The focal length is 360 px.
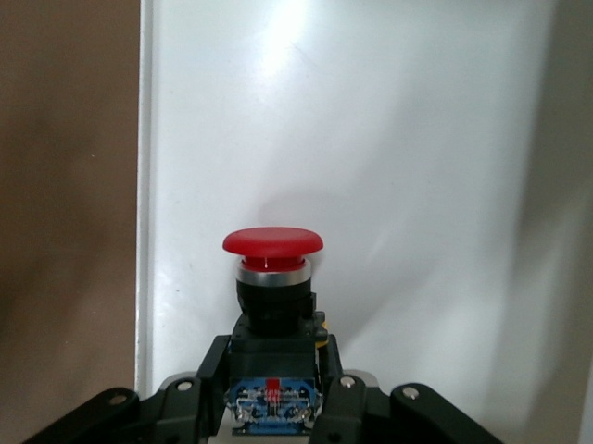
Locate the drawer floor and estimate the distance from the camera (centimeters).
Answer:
(417, 139), 16.7 centimeters

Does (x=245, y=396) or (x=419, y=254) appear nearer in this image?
(x=245, y=396)

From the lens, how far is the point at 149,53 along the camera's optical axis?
0.539 feet

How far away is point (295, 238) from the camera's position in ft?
0.457

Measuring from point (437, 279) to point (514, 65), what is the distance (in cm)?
10.5

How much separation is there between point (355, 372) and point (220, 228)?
0.301 feet

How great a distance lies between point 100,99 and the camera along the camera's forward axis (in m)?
0.168

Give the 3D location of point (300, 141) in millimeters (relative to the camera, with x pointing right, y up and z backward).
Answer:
(1, 38, -169)

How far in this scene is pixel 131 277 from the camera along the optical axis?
0.179 meters

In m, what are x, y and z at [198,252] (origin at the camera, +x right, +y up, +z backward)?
(-0.049, -0.014, -0.177)

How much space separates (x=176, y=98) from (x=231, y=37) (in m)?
0.038

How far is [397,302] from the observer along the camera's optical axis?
0.179 metres

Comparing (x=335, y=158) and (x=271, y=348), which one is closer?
(x=271, y=348)

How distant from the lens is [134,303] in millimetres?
182

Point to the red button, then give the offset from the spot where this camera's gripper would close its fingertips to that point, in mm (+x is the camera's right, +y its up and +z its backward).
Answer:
(273, 242), offset (2, 53, 30)

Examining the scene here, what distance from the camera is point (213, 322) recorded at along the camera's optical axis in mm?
181

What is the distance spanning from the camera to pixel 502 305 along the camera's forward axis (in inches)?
6.99

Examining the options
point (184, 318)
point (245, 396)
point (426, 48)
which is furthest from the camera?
point (184, 318)

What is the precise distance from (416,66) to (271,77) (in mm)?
66
